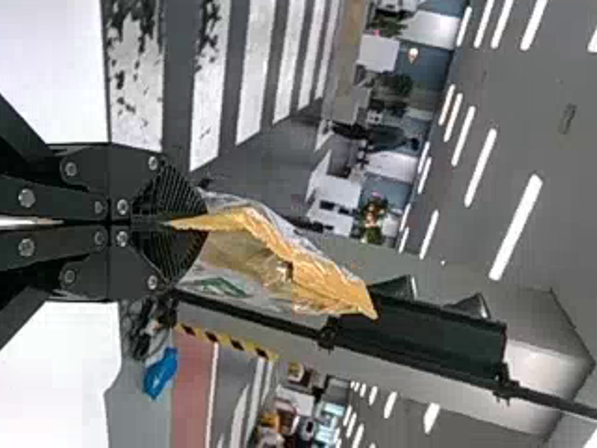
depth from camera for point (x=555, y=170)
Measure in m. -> 3.47
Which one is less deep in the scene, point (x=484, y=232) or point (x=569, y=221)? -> point (x=569, y=221)
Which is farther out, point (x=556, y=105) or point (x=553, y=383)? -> point (x=556, y=105)
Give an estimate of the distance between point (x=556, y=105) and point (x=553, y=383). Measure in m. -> 2.80
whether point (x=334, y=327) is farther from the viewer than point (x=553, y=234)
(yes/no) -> no
